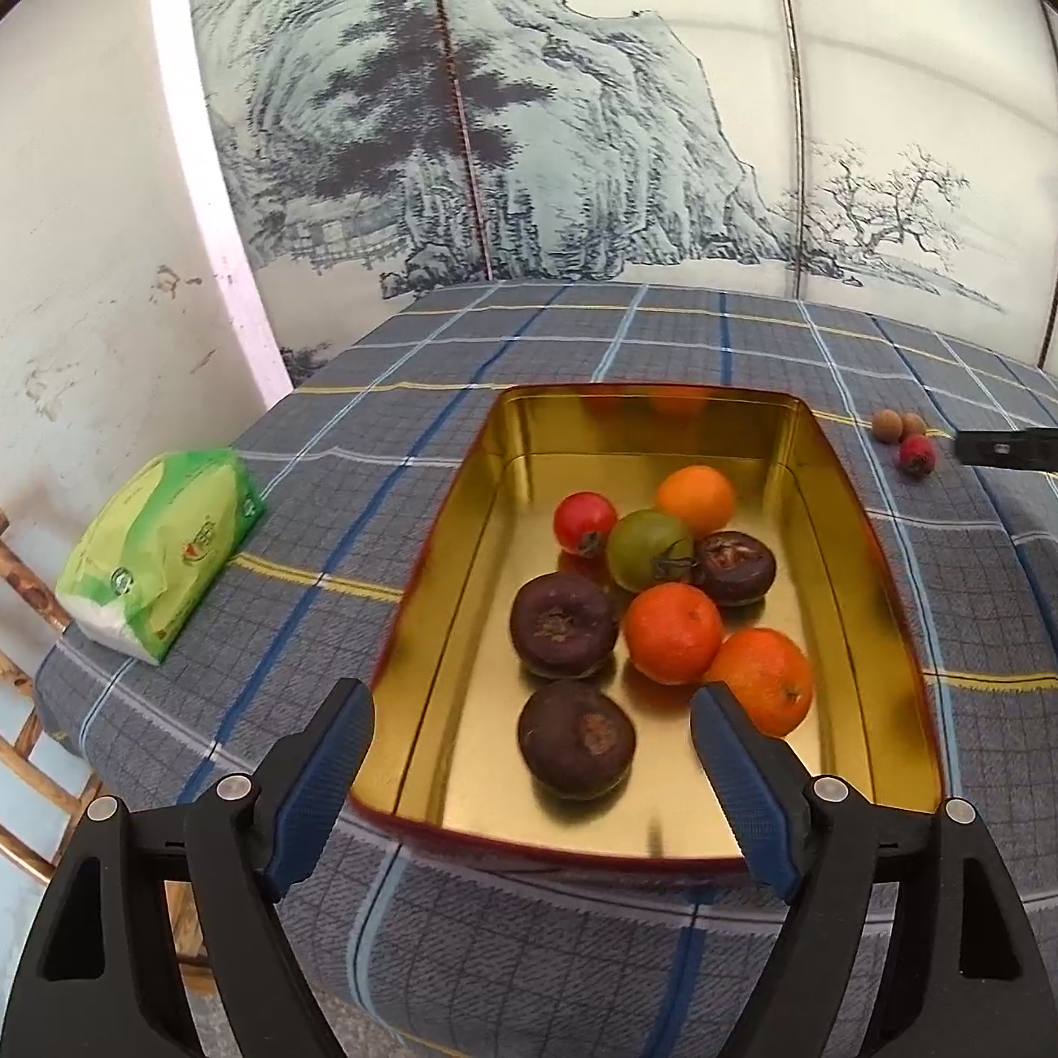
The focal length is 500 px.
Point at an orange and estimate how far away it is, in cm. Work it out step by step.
Location: (671, 622)
Opposite edges: (667, 582), (679, 683)
Span in the image = sqrt((679 - 667)^2 + (683 - 582)^2) = 102 px
Real span ≈ 3.8 cm
Distance from the camera = focal length * real span / span in the image = 500 * 3.8 / 102 = 18.6 cm
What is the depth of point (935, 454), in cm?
27.3
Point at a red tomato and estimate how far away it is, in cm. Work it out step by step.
Location: (584, 516)
Opposite edges: (567, 551), (597, 493)
Span in the image = sqrt((597 - 567)^2 + (551 - 493)^2) = 65 px
Real span ≈ 3.0 cm
Distance from the camera = focal length * real span / span in the image = 500 * 3.0 / 65 = 23.1 cm
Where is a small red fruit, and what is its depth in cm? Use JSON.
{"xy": [915, 453], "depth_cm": 24.8}
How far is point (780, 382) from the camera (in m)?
0.36
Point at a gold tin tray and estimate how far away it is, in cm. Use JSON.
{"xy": [444, 769], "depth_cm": 17.4}
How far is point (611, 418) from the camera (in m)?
0.28
